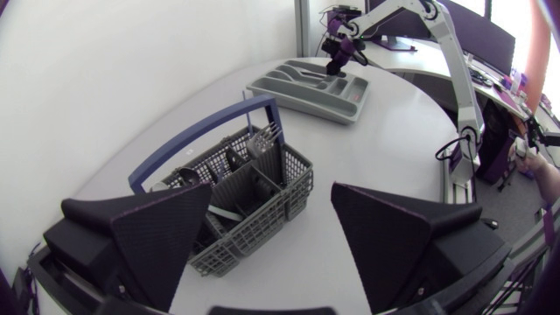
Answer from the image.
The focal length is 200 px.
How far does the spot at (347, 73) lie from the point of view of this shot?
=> 675 mm.
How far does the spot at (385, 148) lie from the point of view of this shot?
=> 443 mm.
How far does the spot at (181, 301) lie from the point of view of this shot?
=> 229 mm.
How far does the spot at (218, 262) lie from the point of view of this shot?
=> 232 mm.
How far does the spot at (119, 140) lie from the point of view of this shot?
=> 542 mm.
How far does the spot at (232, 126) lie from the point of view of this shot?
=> 566 mm.
